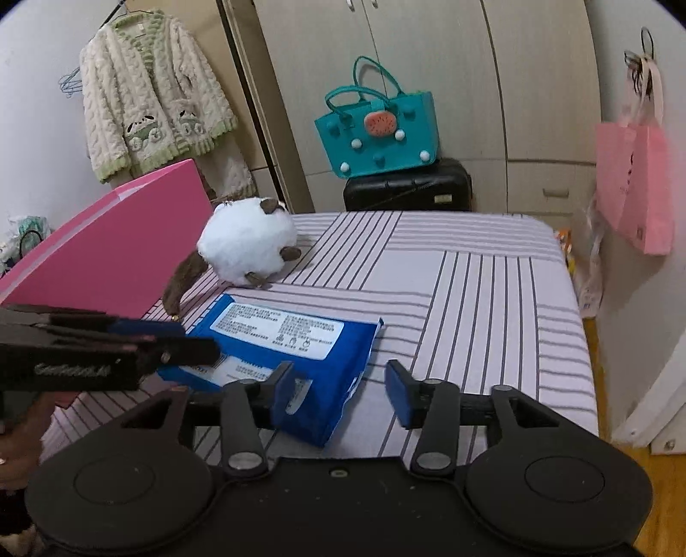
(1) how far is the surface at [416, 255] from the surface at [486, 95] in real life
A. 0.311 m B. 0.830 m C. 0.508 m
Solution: B
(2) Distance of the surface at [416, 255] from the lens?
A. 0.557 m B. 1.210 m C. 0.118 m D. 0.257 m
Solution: D
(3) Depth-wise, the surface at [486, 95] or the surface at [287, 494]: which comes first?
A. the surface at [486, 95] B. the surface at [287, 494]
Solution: B
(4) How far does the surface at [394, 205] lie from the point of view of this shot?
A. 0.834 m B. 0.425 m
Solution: A
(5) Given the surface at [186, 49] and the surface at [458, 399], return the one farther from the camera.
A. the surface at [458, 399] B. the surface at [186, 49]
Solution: B
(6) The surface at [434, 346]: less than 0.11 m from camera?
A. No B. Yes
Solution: A
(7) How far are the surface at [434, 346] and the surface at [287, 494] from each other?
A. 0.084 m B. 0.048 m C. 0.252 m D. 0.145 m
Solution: D
